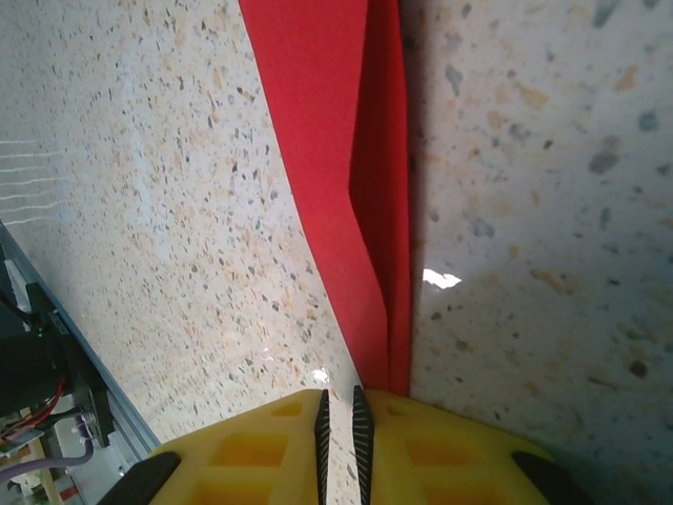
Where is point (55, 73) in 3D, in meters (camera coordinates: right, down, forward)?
(-0.138, -0.090, 0.199)

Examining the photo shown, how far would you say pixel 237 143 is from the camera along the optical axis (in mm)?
105

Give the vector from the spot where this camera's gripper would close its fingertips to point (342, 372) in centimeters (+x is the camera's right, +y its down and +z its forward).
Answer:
(0.0, -0.7, 0.5)

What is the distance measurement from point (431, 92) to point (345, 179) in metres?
0.022

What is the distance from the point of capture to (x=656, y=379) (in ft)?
0.171

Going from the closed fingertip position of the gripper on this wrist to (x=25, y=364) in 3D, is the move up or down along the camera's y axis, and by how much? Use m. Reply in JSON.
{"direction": "down", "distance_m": 0.054}

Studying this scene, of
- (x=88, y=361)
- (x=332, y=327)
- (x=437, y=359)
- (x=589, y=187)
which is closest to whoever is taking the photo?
(x=589, y=187)

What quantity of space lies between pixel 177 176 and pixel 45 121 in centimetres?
16.3

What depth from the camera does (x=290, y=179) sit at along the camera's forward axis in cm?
8.8

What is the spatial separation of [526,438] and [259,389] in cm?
8.6

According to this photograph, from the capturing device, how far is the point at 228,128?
0.346ft

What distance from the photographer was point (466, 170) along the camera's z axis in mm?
63

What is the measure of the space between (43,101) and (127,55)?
0.435 ft

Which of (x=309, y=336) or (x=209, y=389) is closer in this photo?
(x=309, y=336)

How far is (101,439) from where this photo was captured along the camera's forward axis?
34.0 cm

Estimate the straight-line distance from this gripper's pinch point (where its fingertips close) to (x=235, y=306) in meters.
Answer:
0.052

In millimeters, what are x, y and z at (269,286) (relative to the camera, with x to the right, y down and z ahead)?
(-18, 8, 111)

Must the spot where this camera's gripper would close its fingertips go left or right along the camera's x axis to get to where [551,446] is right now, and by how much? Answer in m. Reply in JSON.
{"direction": "right", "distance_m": 0.033}

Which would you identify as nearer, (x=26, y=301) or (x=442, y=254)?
(x=442, y=254)

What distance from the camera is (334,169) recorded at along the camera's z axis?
0.078m

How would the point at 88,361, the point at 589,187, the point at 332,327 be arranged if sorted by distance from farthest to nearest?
the point at 88,361 > the point at 332,327 > the point at 589,187

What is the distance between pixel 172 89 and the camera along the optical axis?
0.397ft

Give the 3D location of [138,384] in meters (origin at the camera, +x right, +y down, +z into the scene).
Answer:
(-0.117, 0.075, 0.239)

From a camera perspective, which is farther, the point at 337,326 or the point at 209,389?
the point at 209,389

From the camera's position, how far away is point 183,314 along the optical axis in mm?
160

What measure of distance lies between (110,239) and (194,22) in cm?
13.4
